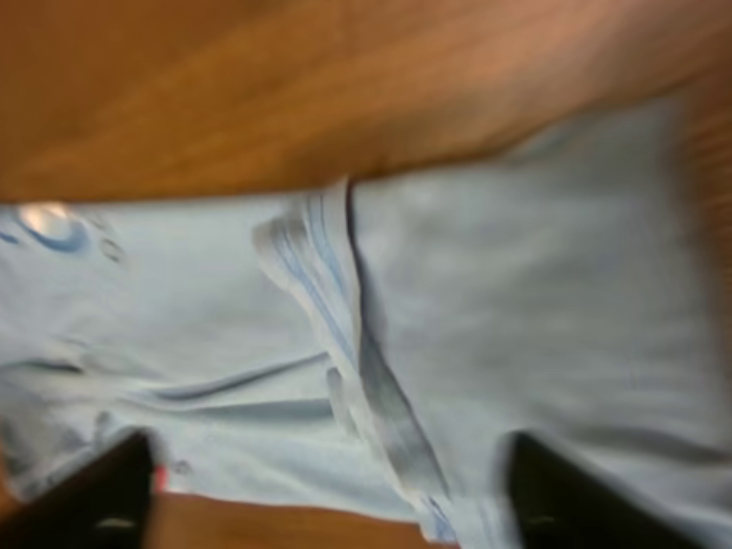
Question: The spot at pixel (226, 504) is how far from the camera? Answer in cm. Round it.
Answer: 33 centimetres.

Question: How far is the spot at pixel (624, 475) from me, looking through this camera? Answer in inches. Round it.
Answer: 7 inches.

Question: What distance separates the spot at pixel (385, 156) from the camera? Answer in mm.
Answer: 184 millimetres.

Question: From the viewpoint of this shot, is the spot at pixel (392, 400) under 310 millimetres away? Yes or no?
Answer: Yes.

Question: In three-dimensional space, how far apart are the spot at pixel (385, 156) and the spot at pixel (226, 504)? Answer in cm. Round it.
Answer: 27 centimetres.

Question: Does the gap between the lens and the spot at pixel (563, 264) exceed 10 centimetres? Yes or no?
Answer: Yes.

